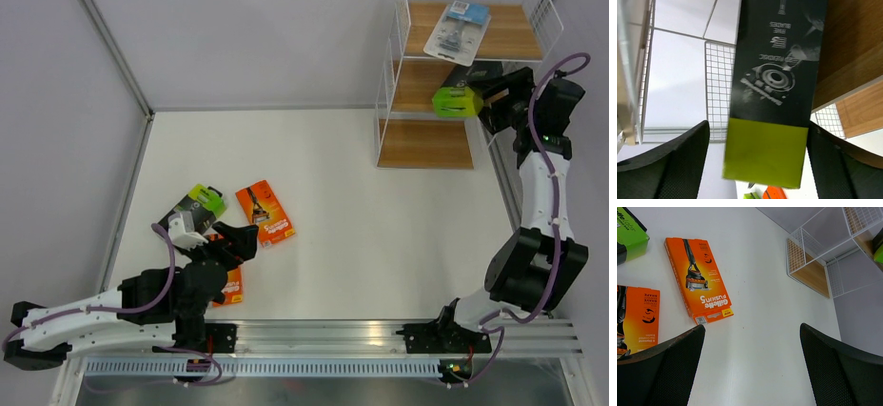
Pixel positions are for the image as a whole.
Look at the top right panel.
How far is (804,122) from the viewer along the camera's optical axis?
12.6cm

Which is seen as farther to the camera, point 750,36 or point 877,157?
point 750,36

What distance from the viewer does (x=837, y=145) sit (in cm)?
9.2

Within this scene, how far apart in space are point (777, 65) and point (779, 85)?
0.043 ft

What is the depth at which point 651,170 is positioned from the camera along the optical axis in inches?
2.81

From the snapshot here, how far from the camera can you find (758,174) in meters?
0.130

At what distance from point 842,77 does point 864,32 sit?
38mm

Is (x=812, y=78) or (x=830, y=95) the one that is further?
(x=830, y=95)

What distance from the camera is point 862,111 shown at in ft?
1.295

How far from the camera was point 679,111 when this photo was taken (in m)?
0.875

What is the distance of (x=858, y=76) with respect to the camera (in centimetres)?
14.9

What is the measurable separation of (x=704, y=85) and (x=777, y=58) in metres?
0.611

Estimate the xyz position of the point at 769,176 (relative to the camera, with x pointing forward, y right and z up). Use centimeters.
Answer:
(13.0, 1.3, -5.0)

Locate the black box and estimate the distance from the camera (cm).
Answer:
(775, 66), 12.2 cm

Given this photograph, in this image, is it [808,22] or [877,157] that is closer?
[877,157]

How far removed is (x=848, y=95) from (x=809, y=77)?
6.1 centimetres

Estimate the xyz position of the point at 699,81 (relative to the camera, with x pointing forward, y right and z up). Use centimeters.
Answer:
(67.6, -16.9, 6.0)

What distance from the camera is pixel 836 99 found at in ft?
0.555
